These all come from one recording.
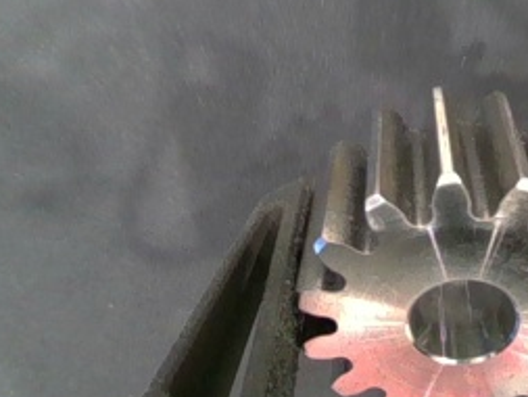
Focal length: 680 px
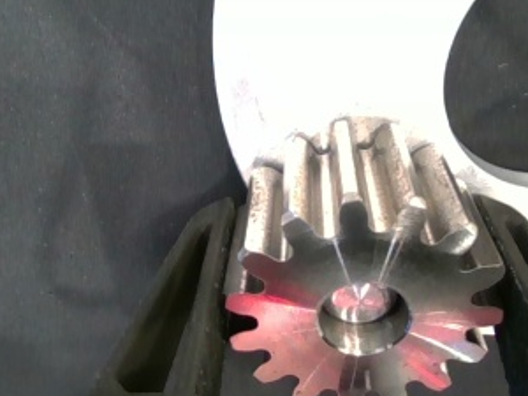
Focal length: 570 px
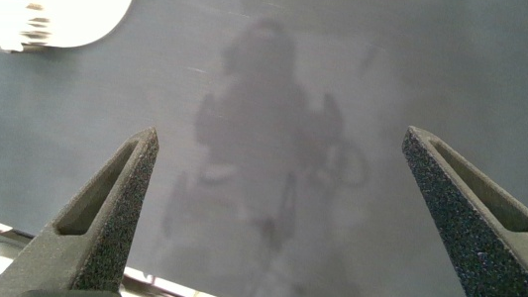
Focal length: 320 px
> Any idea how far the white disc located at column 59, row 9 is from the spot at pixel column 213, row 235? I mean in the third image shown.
0.245m
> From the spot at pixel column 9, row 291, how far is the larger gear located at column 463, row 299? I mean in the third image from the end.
0.158m
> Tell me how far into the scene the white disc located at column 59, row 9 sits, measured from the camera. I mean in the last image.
0.254m
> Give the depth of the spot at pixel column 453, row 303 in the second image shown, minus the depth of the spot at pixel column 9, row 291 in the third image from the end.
-0.122m
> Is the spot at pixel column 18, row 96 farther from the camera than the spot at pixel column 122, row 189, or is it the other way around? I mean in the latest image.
the spot at pixel column 18, row 96
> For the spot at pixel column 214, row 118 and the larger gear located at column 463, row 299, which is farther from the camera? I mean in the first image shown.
the spot at pixel column 214, row 118
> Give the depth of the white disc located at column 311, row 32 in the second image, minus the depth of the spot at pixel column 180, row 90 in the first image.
-0.071m
